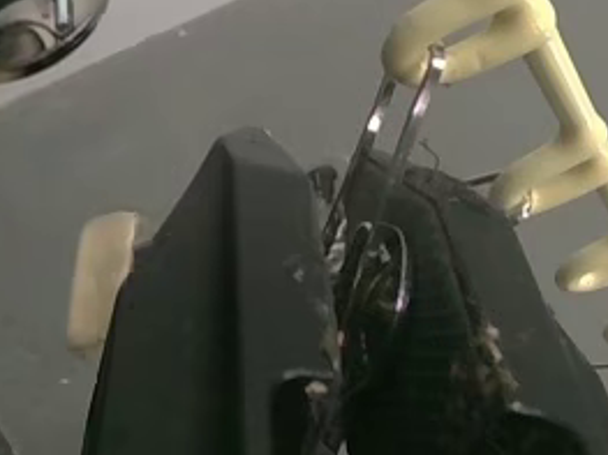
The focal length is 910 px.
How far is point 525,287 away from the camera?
0.078 m

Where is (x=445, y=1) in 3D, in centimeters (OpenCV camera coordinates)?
(1.7, -2.8, 11.2)

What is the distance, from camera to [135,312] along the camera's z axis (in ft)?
0.238

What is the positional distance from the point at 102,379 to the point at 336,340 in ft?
0.062

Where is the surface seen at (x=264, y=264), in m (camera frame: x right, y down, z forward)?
(-0.003, 0.003, 0.069)

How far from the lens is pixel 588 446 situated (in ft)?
0.216

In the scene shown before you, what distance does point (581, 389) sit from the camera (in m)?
0.070

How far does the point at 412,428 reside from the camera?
0.242 feet

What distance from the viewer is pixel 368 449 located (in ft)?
0.254

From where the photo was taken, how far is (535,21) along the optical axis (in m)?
0.113

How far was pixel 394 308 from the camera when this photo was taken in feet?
0.261

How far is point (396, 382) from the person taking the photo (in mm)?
77

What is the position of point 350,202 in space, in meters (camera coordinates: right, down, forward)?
(0.004, -0.003, 0.093)
